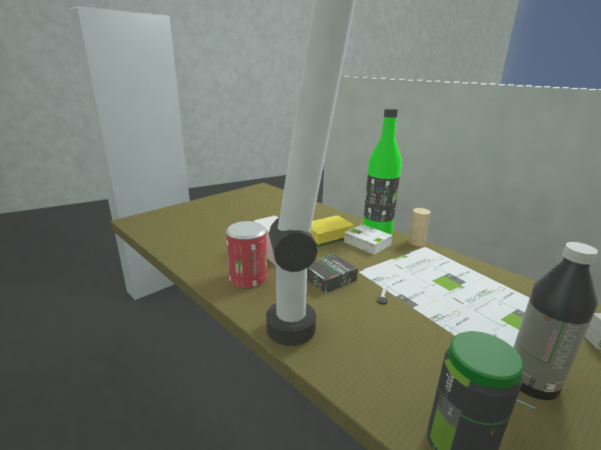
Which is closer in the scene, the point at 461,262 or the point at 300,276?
the point at 300,276

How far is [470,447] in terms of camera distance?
0.365 metres

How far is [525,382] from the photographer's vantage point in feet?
1.565

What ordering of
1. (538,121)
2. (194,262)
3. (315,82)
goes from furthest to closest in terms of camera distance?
(538,121) → (194,262) → (315,82)

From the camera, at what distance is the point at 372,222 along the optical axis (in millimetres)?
901

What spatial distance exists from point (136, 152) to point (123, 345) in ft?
2.691

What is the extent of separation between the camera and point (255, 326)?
593mm

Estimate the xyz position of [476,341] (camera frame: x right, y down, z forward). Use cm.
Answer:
(17.9, 11.9, 37.2)

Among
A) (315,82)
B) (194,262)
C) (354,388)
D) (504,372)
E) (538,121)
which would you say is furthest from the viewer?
(538,121)

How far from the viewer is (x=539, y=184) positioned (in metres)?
0.978

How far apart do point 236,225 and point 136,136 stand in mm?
1125

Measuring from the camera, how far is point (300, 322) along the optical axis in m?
0.552

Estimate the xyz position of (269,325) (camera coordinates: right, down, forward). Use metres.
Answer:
(-0.046, 0.152, 0.553)

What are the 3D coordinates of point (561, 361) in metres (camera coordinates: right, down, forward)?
(0.317, 0.166, 0.446)

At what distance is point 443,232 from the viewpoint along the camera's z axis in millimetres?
1215

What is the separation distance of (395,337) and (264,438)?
31.92 inches

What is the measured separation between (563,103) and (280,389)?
1.227m

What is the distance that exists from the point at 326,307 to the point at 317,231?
0.243 m

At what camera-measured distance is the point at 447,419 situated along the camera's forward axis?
0.373m

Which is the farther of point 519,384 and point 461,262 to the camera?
point 461,262

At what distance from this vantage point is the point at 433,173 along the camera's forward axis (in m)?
1.185

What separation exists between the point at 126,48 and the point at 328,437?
1600mm

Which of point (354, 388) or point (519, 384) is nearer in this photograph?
point (519, 384)
